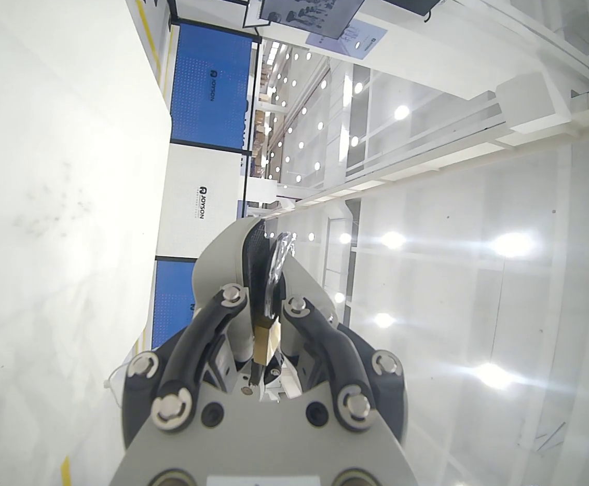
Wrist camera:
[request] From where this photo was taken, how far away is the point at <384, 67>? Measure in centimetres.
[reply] Approx. 321 cm.
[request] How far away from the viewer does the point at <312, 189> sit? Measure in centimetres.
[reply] Approx. 670 cm.
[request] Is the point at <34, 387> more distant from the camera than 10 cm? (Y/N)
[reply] Y.
